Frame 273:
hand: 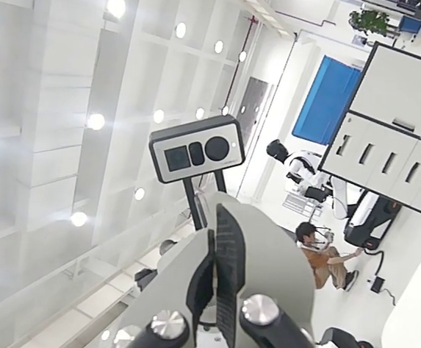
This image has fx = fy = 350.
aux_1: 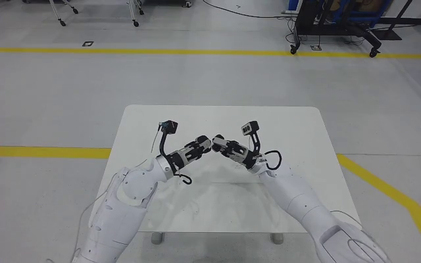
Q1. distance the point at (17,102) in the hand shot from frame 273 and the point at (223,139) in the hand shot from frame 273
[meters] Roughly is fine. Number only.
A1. 4.4

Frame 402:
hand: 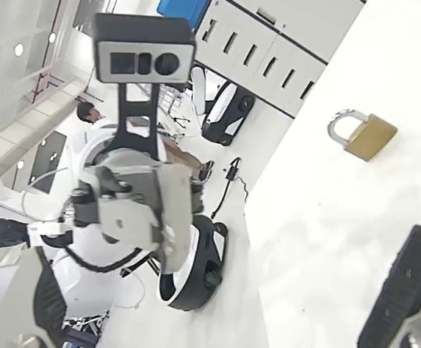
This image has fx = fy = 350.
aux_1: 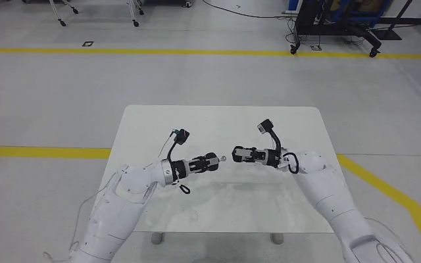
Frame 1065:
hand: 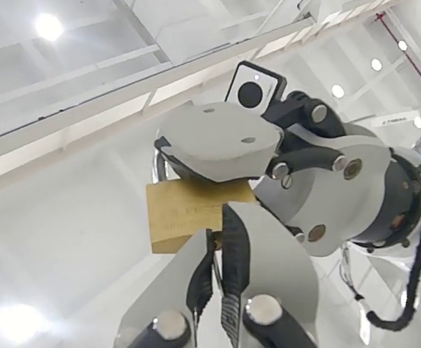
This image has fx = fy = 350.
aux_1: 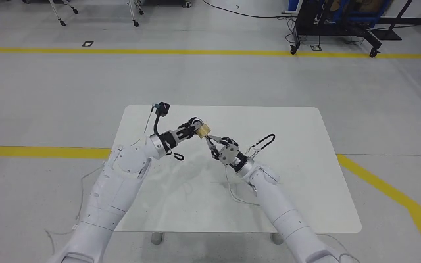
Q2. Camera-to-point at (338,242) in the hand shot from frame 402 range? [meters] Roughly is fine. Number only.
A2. 0.4

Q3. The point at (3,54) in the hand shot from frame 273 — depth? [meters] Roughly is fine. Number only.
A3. 3.7

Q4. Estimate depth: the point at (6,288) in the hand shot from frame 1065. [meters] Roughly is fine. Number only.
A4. 2.2

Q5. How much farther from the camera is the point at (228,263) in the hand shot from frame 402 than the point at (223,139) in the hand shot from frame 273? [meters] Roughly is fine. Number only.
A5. 2.2

